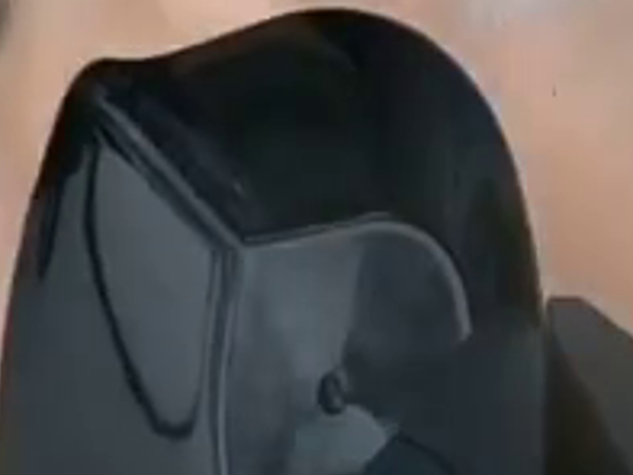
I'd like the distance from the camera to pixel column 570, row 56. I'd estimate 37.2 cm.
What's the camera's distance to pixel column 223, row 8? I'd estimate 44.5 cm.
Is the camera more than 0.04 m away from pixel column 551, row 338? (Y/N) Y.
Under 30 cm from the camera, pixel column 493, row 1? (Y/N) N.
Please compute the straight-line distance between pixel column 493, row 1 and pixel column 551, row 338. It comes to 33.0 cm.
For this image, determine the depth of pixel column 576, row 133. Around 34.9 cm.
